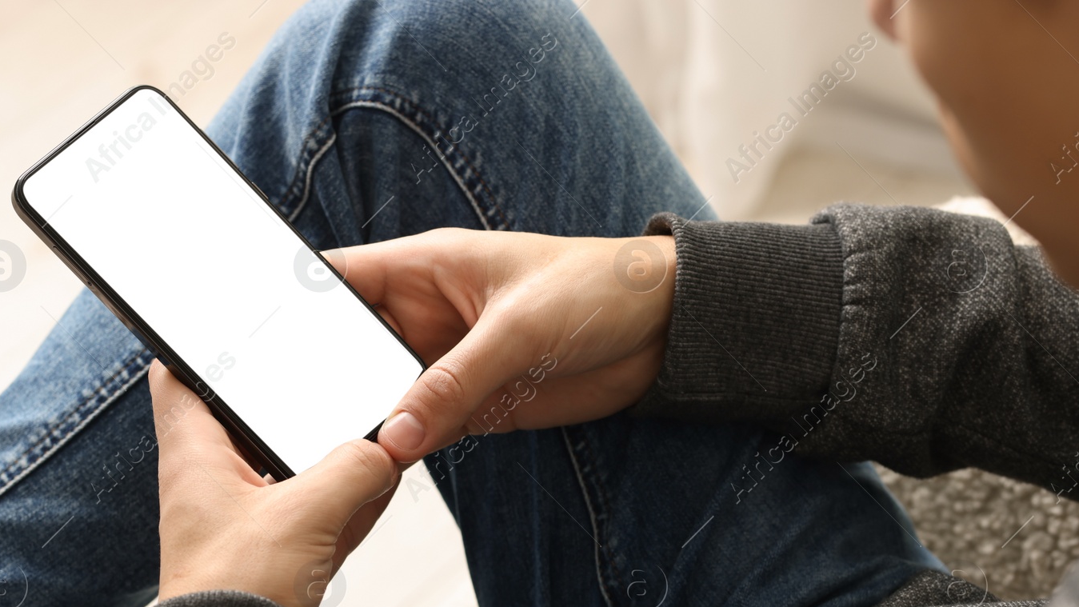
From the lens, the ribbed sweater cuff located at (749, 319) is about 477 mm away.
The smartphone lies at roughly 485 mm from the camera.
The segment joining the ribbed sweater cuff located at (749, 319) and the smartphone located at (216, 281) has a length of 192 mm.
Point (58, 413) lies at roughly 496 mm from the camera.
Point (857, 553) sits 492 mm from the camera.
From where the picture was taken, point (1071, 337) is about 474 mm away.
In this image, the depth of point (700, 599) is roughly 492 mm.
